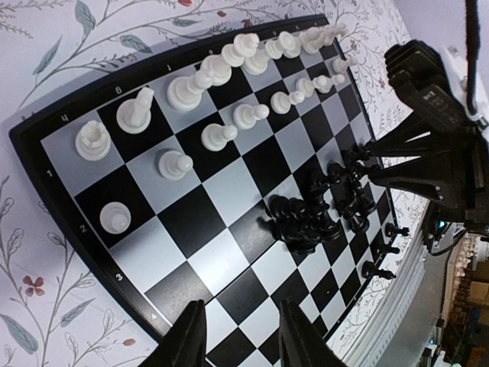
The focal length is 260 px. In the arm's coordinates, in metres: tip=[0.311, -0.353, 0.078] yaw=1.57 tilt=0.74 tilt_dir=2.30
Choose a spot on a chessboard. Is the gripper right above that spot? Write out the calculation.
Chessboard: pixel (197, 241)
Going straight down, the gripper lands at: (187, 272)
Gap right in the image ≈ 0.007 m
Gap up in the image ≈ 0.018 m
Image right, in the arm's axes = (cos(yaw), sin(yaw)) = (cos(1.57), sin(1.57)) = (0.001, 1.000)
Image up, in the arm's axes = (-sin(yaw), cos(yaw)) = (-1.000, 0.001)
Move = gap right * image right + gap up * image up = 0.007 * (0.001, 1.000) + 0.018 * (-1.000, 0.001) = (-0.018, 0.007) m
Target = tip + move = (0.311, -0.353) + (-0.018, 0.007) = (0.293, -0.346) m
Distance to move = sqrt((-0.018)^2 + 0.007^2) = 0.019 m
Lined up (within 0.02 m)? 0.019 < 0.02, so yes
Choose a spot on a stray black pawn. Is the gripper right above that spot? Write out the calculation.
Stray black pawn: pixel (391, 231)
Going straight down, the gripper lands at: (187, 272)
Gap right in the image ≈ 0.245 m
Gap up in the image ≈ -0.006 m (measured parallel to the ground, though from here the point appears above the landing spot)
Image right, in the arm's axes = (cos(yaw), sin(yaw)) = (cos(1.57), sin(1.57)) = (0.001, 1.000)
Image up, in the arm's axes = (-sin(yaw), cos(yaw)) = (-1.000, 0.001)
Move = gap right * image right + gap up * image up = 0.245 * (0.001, 1.000) + (-0.006) * (-1.000, 0.001) = (0.006, 0.245) m
Target = tip + move = (0.311, -0.353) + (0.006, 0.245) = (0.317, -0.108) m
Distance to move = sqrt(0.006^2 + 0.245^2) = 0.245 m
Lined up (within 0.02 m)? 0.245 >= 0.02, so no
